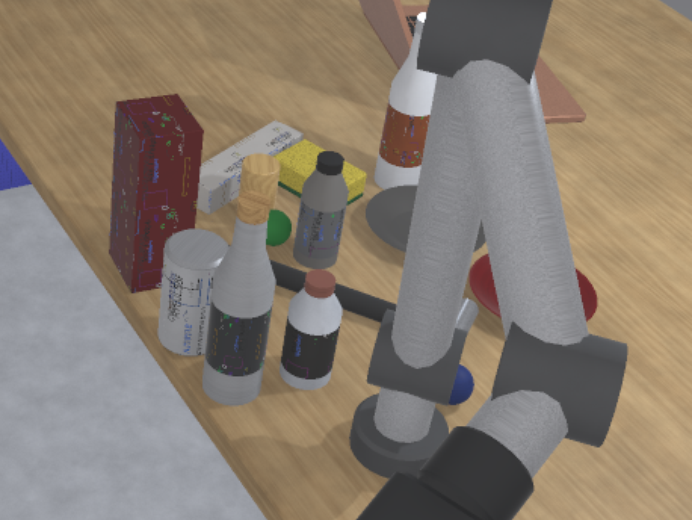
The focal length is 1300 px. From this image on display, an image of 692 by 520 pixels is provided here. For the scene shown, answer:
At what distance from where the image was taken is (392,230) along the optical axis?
157.6 centimetres

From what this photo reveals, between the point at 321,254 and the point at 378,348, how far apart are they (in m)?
0.318

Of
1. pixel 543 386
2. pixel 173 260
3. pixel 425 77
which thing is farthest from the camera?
pixel 425 77

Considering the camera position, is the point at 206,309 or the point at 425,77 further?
the point at 425,77

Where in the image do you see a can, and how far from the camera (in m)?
[188, 289], 1.294 m

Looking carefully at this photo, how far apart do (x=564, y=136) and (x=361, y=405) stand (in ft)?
2.260

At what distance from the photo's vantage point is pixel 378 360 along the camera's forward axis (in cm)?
118.9

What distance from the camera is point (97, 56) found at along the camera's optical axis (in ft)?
5.955

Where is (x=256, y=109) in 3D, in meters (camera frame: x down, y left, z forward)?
(-0.204, 0.122, 1.762)

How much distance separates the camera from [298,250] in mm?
1497

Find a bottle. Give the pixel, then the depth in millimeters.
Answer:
(240,309), 1228 millimeters

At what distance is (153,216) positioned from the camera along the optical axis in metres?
1.366

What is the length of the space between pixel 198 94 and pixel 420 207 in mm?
811

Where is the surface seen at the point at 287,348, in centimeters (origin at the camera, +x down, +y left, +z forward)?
(8.9, 5.9, 131.9)

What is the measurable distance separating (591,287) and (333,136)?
42.2 centimetres

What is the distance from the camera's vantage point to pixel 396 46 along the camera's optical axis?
1818mm

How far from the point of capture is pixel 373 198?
1.597 m

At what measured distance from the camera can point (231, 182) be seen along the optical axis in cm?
156.4
